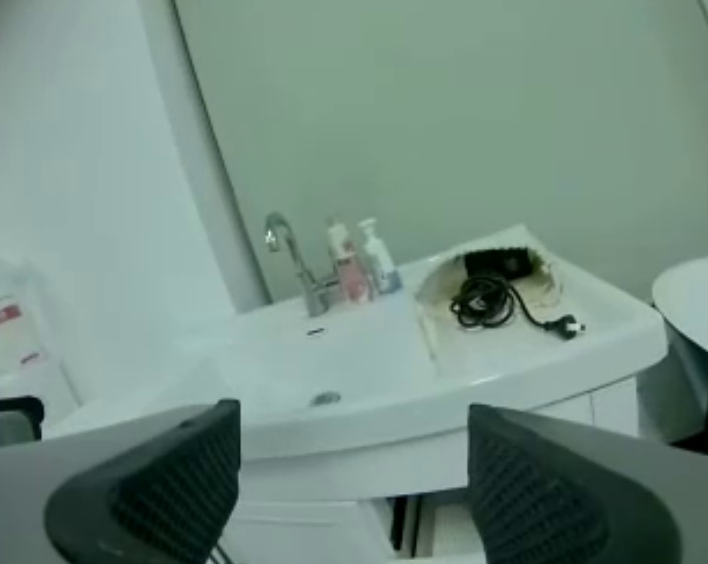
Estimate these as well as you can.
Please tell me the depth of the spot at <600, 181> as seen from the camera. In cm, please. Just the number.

79.8

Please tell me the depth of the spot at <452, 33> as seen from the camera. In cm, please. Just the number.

76.8

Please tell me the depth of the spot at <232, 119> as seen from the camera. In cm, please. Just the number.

95.9

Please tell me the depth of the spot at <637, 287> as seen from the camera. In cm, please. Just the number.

85.0

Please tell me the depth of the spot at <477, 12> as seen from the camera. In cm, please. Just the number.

73.7

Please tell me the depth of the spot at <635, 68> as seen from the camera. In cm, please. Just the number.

68.6

